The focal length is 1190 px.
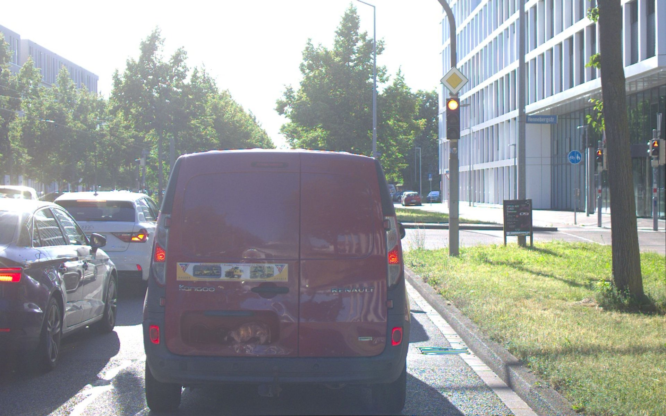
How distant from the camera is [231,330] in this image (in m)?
7.49

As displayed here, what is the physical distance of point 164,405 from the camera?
25.0 ft

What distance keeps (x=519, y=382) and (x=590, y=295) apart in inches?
250

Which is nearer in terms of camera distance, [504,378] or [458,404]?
[458,404]

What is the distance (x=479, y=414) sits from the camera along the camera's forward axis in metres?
8.26

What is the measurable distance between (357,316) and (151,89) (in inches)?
2405

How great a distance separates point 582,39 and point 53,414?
62645mm

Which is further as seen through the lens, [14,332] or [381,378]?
[14,332]

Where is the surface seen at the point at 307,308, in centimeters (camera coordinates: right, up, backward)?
(-15, -66, -755)

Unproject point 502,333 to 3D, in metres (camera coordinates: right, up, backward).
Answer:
(1.65, -1.23, -11.40)

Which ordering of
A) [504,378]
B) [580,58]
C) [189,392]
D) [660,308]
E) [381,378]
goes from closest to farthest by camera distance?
[381,378], [189,392], [504,378], [660,308], [580,58]

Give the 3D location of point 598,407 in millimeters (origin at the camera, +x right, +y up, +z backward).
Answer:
(1733, -1312, -7698)

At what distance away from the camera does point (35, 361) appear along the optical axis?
9.47 metres

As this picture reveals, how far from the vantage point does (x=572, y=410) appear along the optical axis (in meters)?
7.79

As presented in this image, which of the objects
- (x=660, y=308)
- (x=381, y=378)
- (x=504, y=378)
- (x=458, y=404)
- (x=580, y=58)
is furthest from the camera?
(x=580, y=58)

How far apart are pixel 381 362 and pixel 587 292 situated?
9.37 meters

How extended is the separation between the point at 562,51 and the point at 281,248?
67667 mm

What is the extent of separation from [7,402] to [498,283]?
971 cm

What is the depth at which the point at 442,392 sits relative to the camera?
9218 mm

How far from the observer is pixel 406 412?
7589 mm

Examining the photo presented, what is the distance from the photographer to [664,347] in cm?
1060

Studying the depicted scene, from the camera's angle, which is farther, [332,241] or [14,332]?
[14,332]

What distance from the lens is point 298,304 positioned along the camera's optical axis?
24.7 feet
